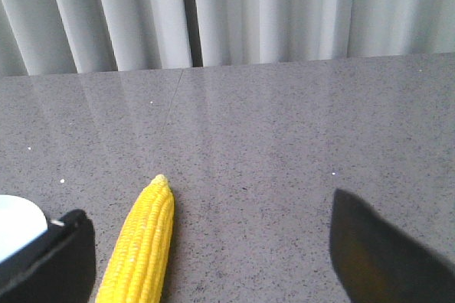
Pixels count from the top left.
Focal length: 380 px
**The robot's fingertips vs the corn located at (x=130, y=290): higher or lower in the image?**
Higher.

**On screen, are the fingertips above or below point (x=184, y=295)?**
Above.

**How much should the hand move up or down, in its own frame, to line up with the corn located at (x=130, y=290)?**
5.6 inches down.

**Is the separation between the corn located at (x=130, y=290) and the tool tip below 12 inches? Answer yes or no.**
Yes.

